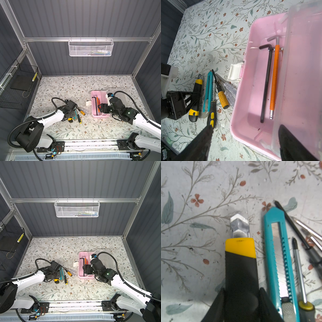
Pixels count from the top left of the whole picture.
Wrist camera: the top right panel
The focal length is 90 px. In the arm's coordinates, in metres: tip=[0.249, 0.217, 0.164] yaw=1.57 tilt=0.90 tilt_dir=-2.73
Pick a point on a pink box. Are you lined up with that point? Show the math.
Pink box: pixel (239, 97)
Going straight down, the gripper lands at: (271, 119)
Error right in the image ≈ -0.056 m
Error up in the image ≈ 0.045 m
Image right, in the arm's axes = (cos(yaw), sin(yaw)) = (cos(1.57), sin(1.57)) = (0.001, 1.000)
Image up, in the arm's axes = (-sin(yaw), cos(yaw)) = (-1.000, 0.001)
Move = error right × image right + error up × image up = -0.056 × (0.001, 1.000) + 0.045 × (-1.000, 0.001) = (-0.045, -0.056) m
New position = tip + move = (0.249, 0.217) + (-0.045, -0.056) = (0.204, 0.161) m
Length of the move = √((-0.045)² + (-0.056)²) = 0.072 m
Lined up (within 0.02 m)? 0.072 ≥ 0.02, so no
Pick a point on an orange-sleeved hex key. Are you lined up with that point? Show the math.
Orange-sleeved hex key: pixel (274, 77)
Going straight down, the gripper lands at: (271, 119)
Error right in the image ≈ 0.020 m
Error up in the image ≈ 0.092 m
Image right, in the arm's axes = (cos(yaw), sin(yaw)) = (cos(1.57), sin(1.57)) = (0.001, 1.000)
Image up, in the arm's axes = (-sin(yaw), cos(yaw)) = (-1.000, 0.001)
Move = error right × image right + error up × image up = 0.020 × (0.001, 1.000) + 0.092 × (-1.000, 0.001) = (-0.092, 0.020) m
New position = tip + move = (0.249, 0.217) + (-0.092, 0.020) = (0.157, 0.237) m
Length of the move = √((-0.092)² + 0.020²) = 0.094 m
Lined up (within 0.02 m)? 0.094 ≥ 0.02, so no
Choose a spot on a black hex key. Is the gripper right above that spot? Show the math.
Black hex key: pixel (267, 83)
Going straight down, the gripper lands at: (271, 119)
Error right in the image ≈ -0.002 m
Error up in the image ≈ 0.082 m
Image right, in the arm's axes = (cos(yaw), sin(yaw)) = (cos(1.57), sin(1.57)) = (0.001, 1.000)
Image up, in the arm's axes = (-sin(yaw), cos(yaw)) = (-1.000, 0.001)
Move = error right × image right + error up × image up = -0.002 × (0.001, 1.000) + 0.082 × (-1.000, 0.001) = (-0.082, -0.002) m
New position = tip + move = (0.249, 0.217) + (-0.082, -0.002) = (0.167, 0.215) m
Length of the move = √((-0.082)² + (-0.002)²) = 0.082 m
Lined up (within 0.02 m)? 0.082 ≥ 0.02, so no
